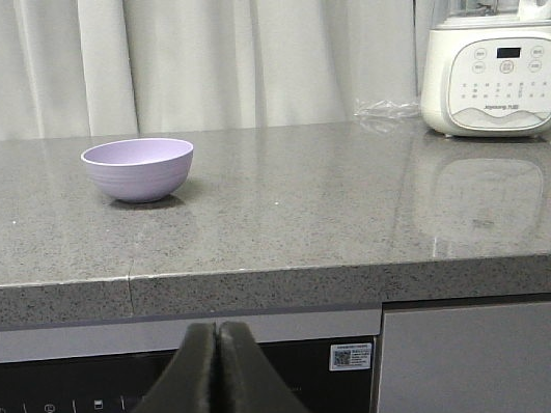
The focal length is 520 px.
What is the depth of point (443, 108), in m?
0.814
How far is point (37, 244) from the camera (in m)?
0.517
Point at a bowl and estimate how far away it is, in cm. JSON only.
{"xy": [138, 169], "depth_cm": 56.4}
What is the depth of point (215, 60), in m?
0.997
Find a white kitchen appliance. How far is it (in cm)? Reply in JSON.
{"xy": [491, 67], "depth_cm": 75.7}
